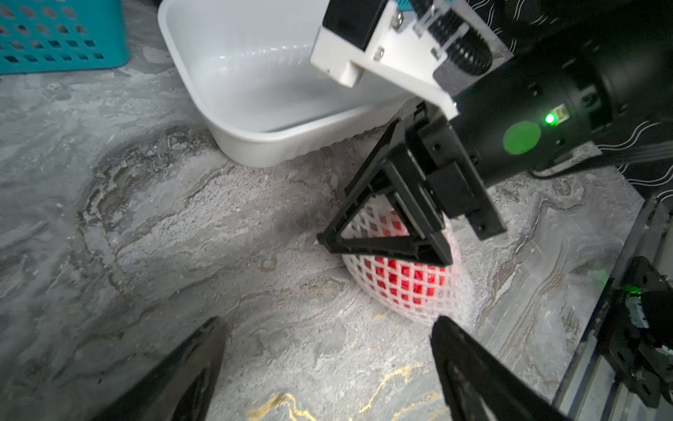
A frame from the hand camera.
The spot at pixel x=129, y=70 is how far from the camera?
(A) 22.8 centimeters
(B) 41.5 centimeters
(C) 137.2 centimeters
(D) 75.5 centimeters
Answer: A
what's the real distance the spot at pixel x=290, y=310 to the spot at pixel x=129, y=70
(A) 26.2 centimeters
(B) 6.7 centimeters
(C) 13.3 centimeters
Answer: A
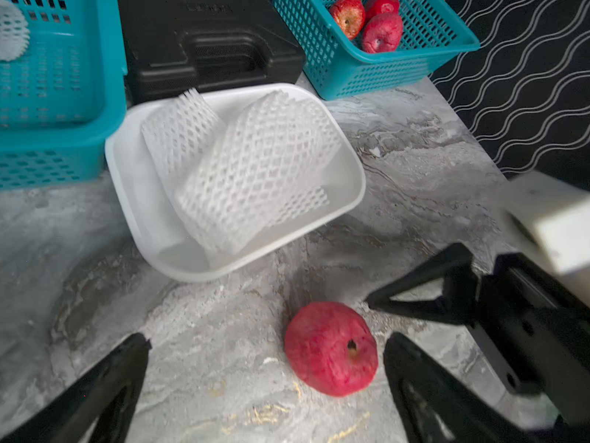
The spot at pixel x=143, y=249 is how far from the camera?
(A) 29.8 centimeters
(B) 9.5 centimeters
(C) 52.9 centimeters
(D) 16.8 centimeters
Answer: D
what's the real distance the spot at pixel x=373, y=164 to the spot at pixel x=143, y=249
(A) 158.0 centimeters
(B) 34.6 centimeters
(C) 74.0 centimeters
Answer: B
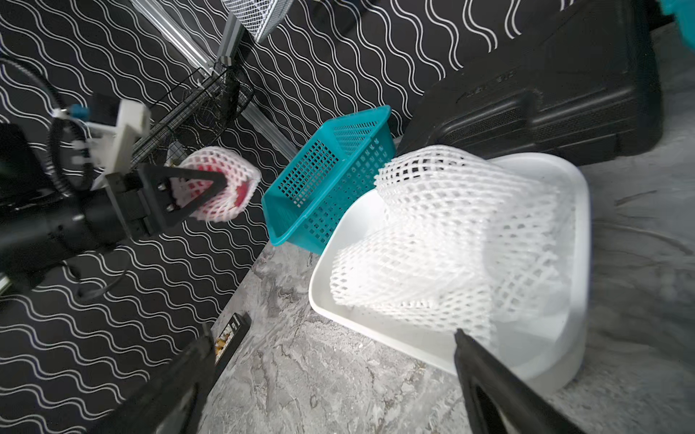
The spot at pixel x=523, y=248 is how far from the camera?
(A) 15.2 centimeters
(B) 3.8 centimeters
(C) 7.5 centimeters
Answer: A
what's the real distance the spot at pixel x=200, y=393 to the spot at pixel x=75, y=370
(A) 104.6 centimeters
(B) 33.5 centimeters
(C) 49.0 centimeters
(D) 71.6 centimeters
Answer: D
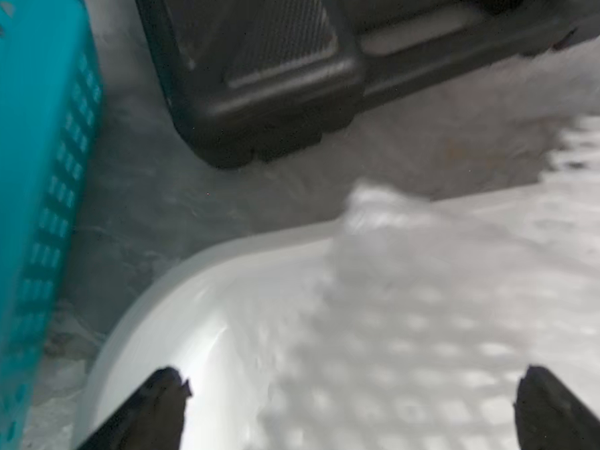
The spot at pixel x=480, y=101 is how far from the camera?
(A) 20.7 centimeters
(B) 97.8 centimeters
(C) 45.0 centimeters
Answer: A
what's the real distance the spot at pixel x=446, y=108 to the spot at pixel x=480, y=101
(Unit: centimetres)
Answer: 1.8 centimeters
